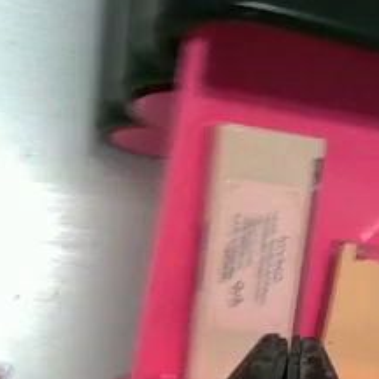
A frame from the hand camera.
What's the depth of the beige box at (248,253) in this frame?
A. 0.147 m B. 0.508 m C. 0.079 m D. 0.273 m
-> D
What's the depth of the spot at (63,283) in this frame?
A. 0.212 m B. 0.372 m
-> B
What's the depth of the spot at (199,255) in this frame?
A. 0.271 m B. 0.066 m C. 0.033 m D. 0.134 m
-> A
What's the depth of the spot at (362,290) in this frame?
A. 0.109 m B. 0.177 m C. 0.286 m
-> C
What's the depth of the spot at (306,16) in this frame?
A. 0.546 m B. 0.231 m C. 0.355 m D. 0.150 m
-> B
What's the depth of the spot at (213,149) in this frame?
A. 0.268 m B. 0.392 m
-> A
